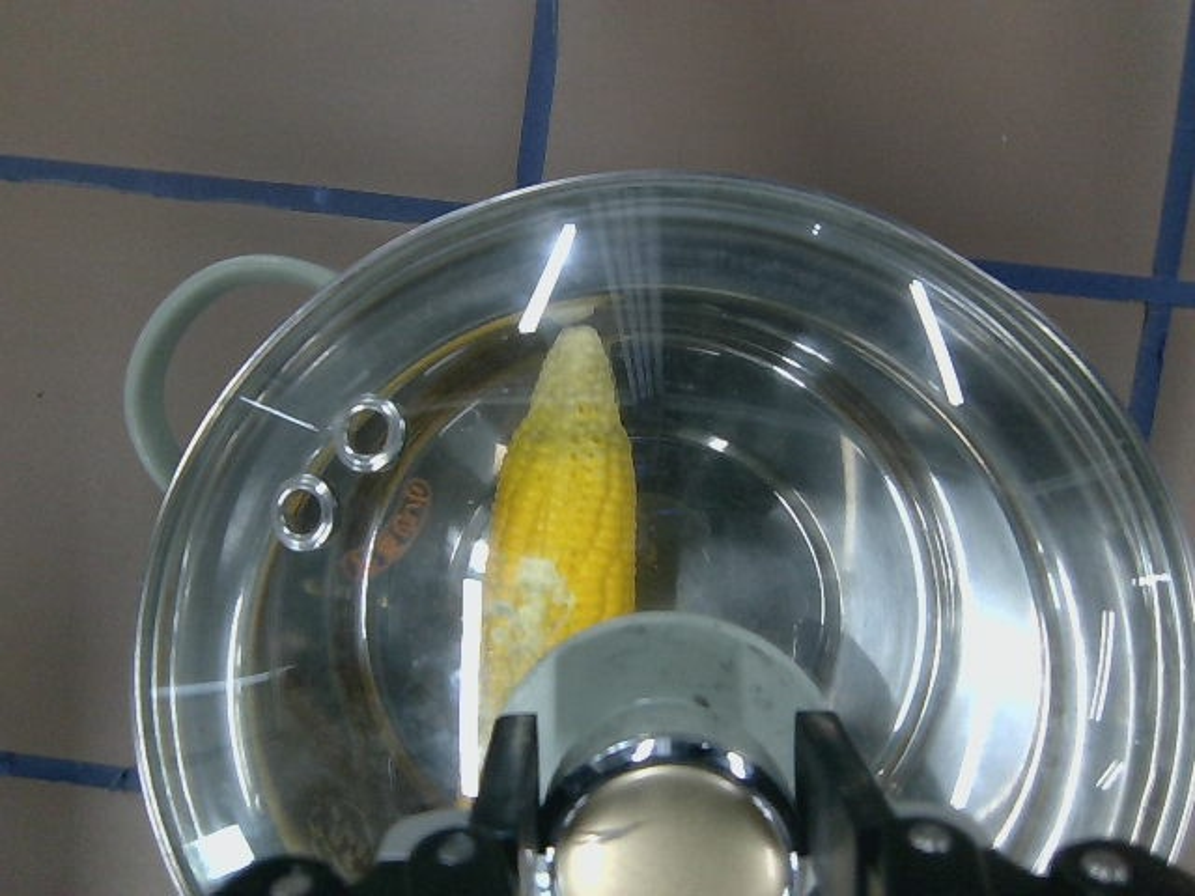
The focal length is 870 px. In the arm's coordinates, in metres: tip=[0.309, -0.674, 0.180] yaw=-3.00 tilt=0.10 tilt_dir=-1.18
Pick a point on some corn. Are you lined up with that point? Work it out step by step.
Corn: at (562, 532)
Where the gripper would land: (665, 760)
Offset right in the picture ≈ -0.024 m
Offset up in the picture ≈ 0.034 m
Picture right, in the arm's axes = (cos(yaw), sin(yaw)) = (cos(-3.00), sin(-3.00)) = (-0.990, -0.141)
Picture up, in the arm's axes = (-sin(yaw), cos(yaw)) = (0.141, -0.990)
Move = offset right * picture right + offset up * picture up = -0.024 * (-0.990, -0.141) + 0.034 * (0.141, -0.990) = (0.029, -0.030) m
New position = tip + move = (0.309, -0.674) + (0.029, -0.030) = (0.338, -0.704) m
Distance to move = sqrt(0.029^2 + (-0.030)^2) = 0.042 m
Lined up (within 0.02 m)? 0.042 >= 0.02, so no
